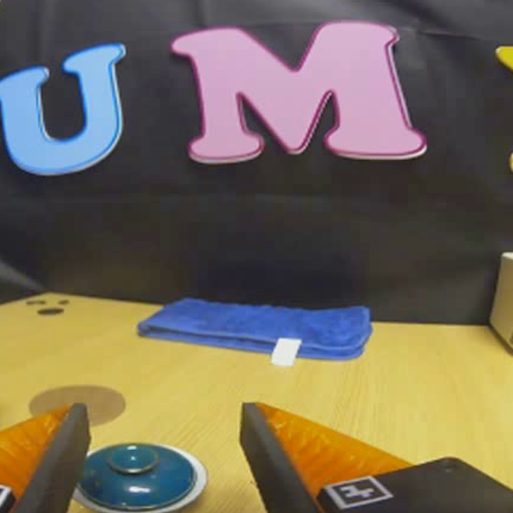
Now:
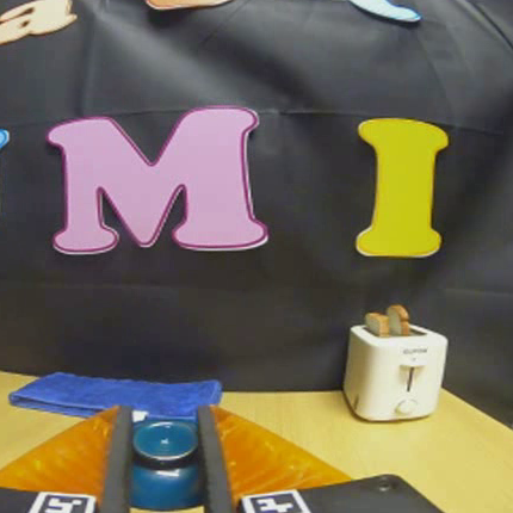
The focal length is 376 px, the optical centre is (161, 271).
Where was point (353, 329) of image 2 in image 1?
[507, 255]
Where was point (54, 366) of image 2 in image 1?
[183, 293]
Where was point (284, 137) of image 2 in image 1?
[427, 53]
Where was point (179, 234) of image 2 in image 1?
[332, 140]
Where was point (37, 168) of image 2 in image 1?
[161, 80]
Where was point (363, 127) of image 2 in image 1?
[500, 51]
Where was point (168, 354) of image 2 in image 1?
[316, 278]
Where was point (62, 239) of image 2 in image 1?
[199, 146]
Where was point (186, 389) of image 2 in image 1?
[333, 316]
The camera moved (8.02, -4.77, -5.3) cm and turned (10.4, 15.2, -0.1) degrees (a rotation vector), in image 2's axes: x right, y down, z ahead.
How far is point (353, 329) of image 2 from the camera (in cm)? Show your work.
In image 1: (507, 255)
Lens distortion: too large to triangulate
Depth by eye ≈ 54.7 cm
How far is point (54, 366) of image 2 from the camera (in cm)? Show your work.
In image 1: (183, 293)
Lens distortion: too large to triangulate
Depth by eye ≈ 71.8 cm
